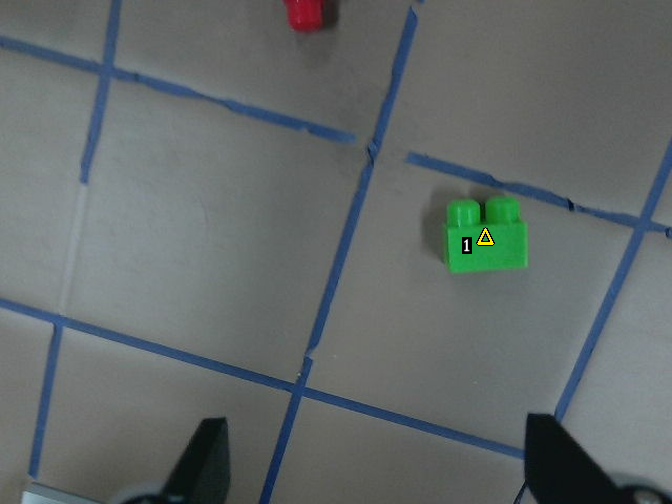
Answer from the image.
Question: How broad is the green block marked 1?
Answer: 6.5 cm

